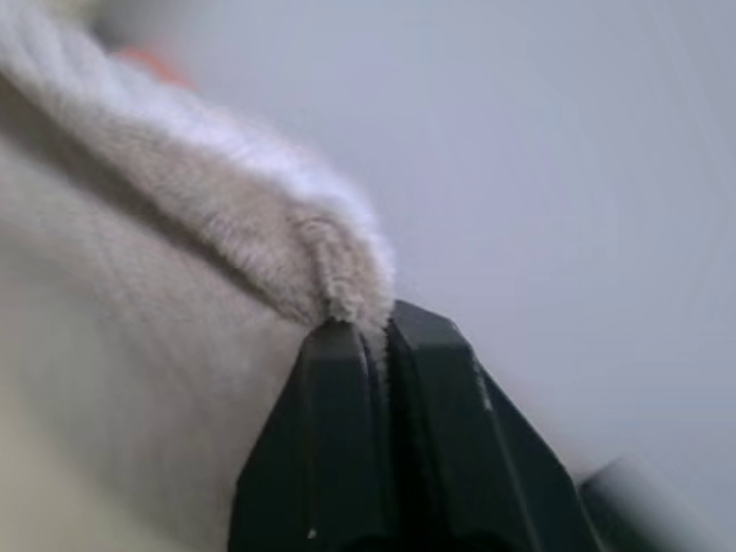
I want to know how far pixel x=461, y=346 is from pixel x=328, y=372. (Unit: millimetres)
16mm
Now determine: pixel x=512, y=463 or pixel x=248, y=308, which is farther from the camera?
Pixel x=248, y=308
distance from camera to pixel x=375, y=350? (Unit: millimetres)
84mm
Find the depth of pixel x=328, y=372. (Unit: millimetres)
75mm
